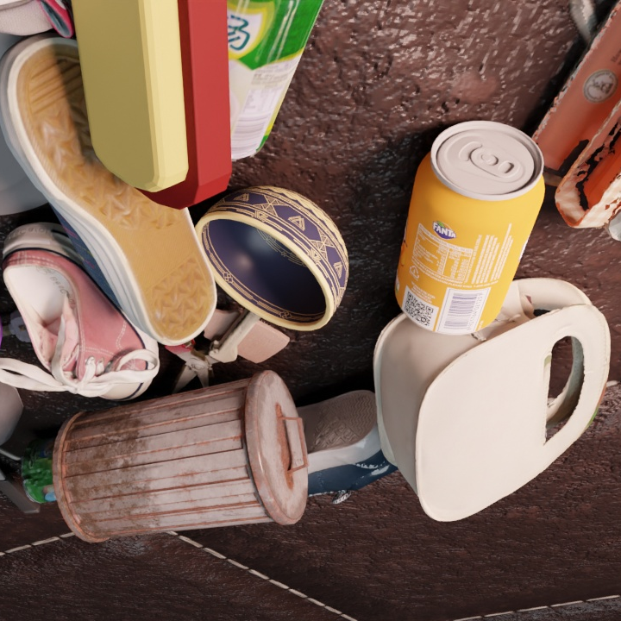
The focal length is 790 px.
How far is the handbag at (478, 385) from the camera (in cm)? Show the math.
Opposite edges: (513, 281), (513, 491)
Actual size ≈ 17.6 cm
Size in the image = 491 − 281 = 210 px
Depth = focal length × actual size ÷ size in the image = 790 × 17.6 ÷ 210 = 66.2 cm
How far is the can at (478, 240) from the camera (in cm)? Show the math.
Opposite edges: (503, 124), (427, 330)
Actual size ≈ 14.9 cm
Size in the image = √((503 − 427)² + (330 − 124)²) = 220 px
Depth = focal length × actual size ÷ size in the image = 790 × 14.9 ÷ 220 = 53.5 cm
